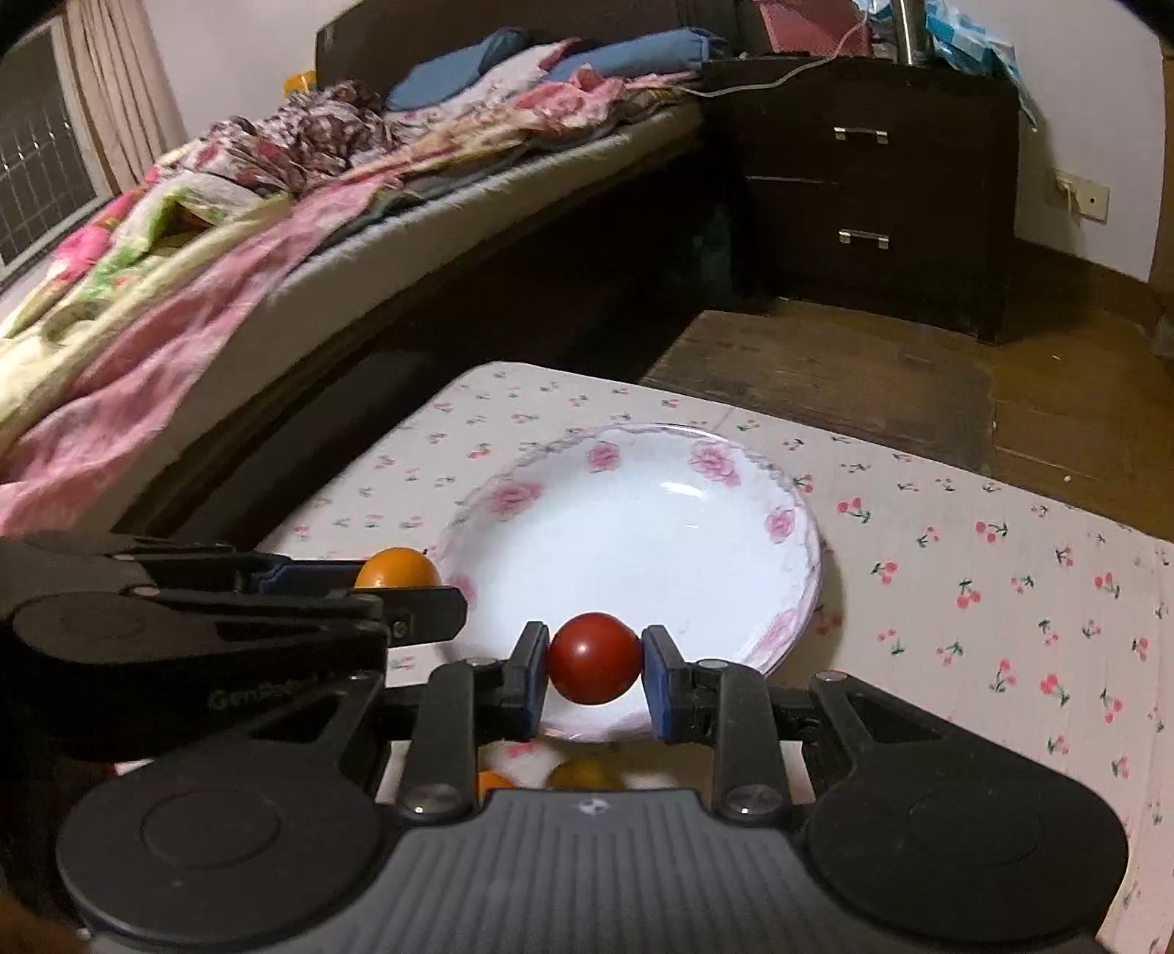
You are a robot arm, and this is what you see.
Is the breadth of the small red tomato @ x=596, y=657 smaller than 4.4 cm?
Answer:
yes
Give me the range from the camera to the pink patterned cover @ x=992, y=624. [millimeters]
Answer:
Looks like 207 mm.
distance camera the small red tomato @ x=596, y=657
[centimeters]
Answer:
13.1 cm, roughly.
